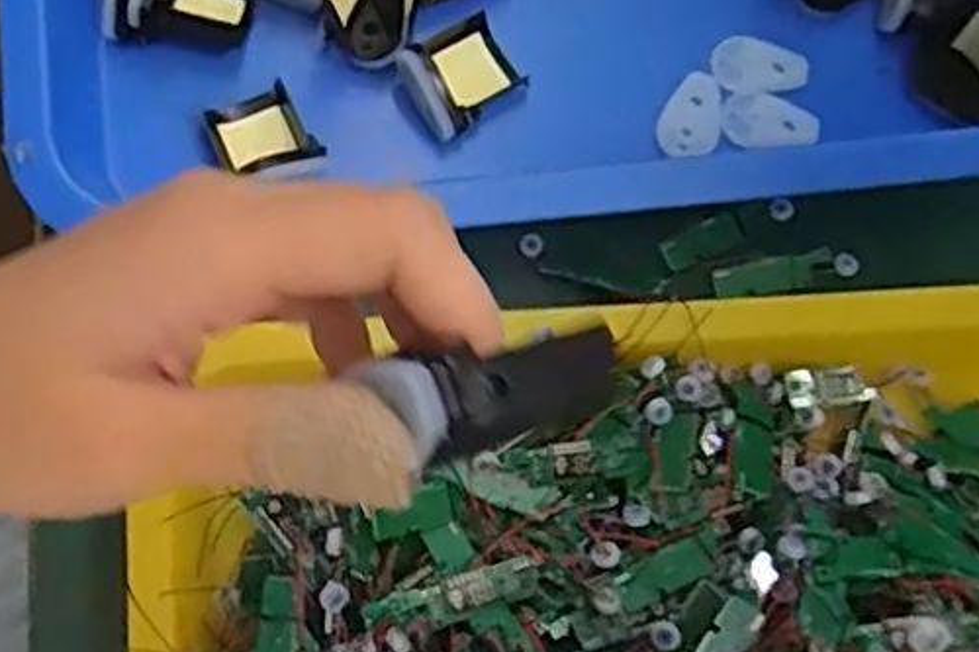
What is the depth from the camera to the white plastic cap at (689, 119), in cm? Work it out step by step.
Edges: (690, 72), (690, 158)
Real size across the line of sight: about 3.2 cm
Apparent size = 158 - 72 = 86 px
Focal length: about 1110 px
Distance from the camera = focal length * real size / apparent size = 1110 * 3.2 / 86 = 41.3 cm
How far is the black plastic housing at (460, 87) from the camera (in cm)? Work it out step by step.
Edges: (411, 107), (503, 51)
Real size across the line of sight: about 4.0 cm
Apparent size = sqrt((503 - 411)^2 + (107 - 51)^2) = 108 px
Distance from the camera = focal length * real size / apparent size = 1110 * 4.0 / 108 = 41.1 cm
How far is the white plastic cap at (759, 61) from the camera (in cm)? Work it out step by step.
Edges: (709, 65), (809, 65)
Real size across the line of sight: about 3.8 cm
Apparent size = 809 - 709 = 100 px
Distance from the camera = focal length * real size / apparent size = 1110 * 3.8 / 100 = 42.2 cm
